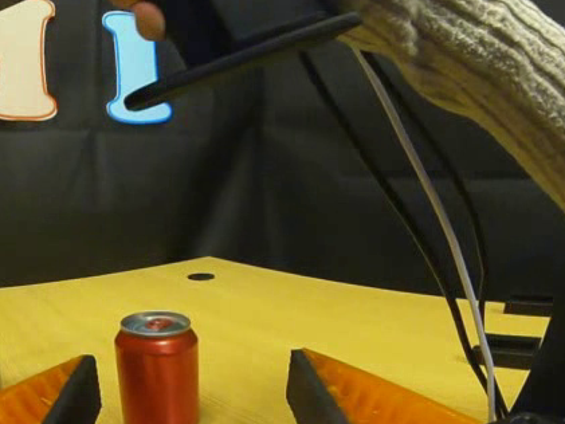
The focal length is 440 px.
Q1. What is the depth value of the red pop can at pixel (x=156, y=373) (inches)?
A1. 10.1

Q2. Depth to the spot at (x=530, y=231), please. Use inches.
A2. 37.0

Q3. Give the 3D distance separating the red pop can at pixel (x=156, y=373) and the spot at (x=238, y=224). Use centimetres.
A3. 87.1

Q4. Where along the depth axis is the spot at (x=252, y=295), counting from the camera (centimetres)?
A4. 70.2

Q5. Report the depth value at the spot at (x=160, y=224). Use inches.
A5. 36.5

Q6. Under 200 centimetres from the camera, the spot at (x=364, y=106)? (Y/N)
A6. Y

